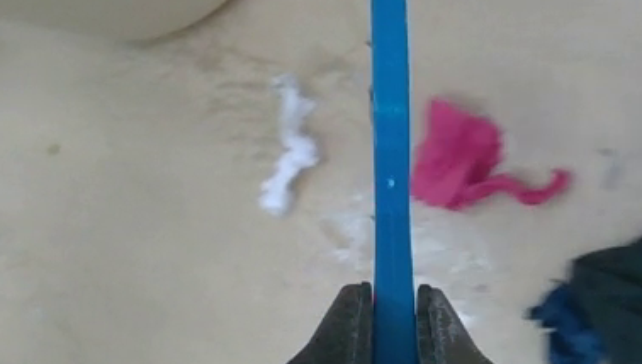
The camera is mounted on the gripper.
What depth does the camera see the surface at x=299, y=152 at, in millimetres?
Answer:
around 419 millimetres
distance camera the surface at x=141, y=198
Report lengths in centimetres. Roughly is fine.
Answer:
around 47 centimetres
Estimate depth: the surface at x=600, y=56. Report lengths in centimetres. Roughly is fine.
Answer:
around 34 centimetres
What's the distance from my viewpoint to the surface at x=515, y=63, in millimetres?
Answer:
around 360 millimetres
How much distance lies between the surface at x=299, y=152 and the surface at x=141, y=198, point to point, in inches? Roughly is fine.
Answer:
around 5 inches
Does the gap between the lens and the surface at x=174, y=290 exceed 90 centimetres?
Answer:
no
